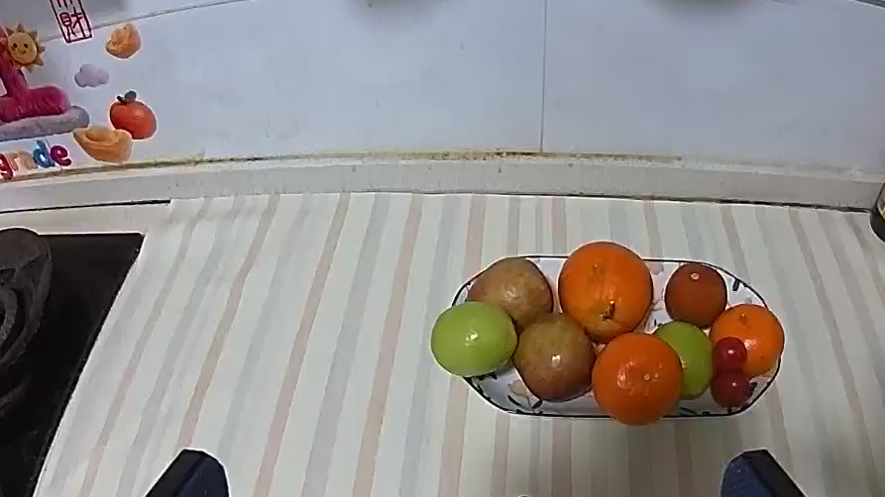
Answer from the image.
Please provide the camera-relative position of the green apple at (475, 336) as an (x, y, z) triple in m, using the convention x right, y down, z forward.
(0.003, 0.042, 0.427)

